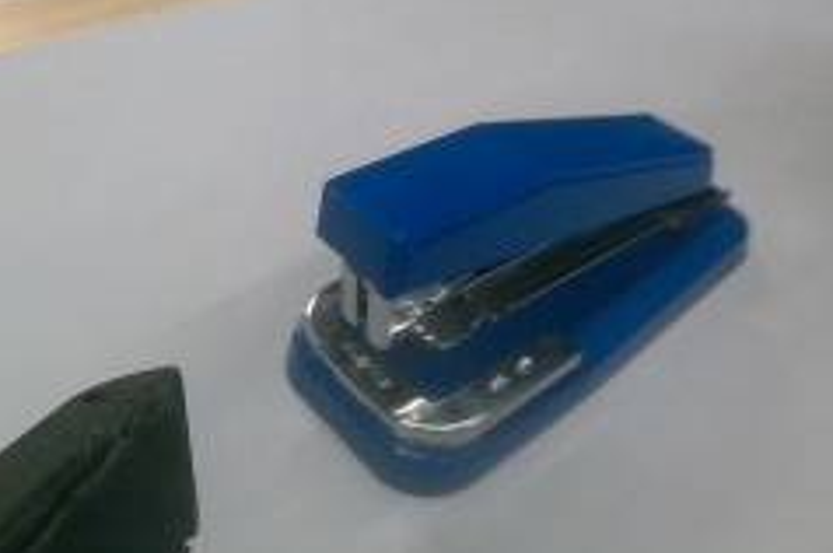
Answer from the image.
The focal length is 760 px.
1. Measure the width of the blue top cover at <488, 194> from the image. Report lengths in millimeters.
27
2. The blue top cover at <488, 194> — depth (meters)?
0.142
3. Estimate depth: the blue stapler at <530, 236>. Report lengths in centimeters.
15.5
